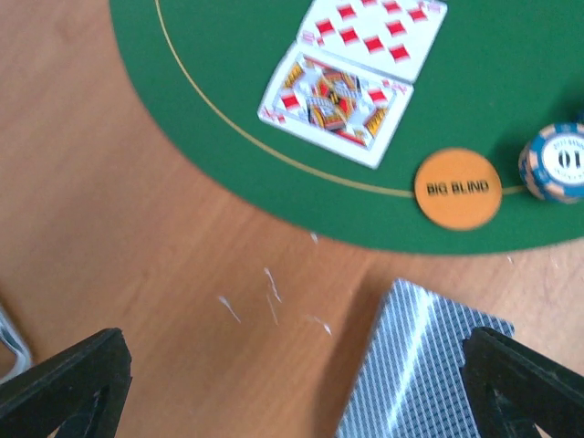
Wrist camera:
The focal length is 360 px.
Consider two statements: the orange chip at [458, 189] is to the right of the blue-and-white chip at [557, 162], and the orange chip at [458, 189] is to the left of the blue-and-white chip at [557, 162]. Which statement fails, the first claim or the second claim? the first claim
To set a cup at the far left of the pair in the image, next to which object should it go, the orange chip at [458, 189] or the blue-and-white chip at [557, 162]? the orange chip
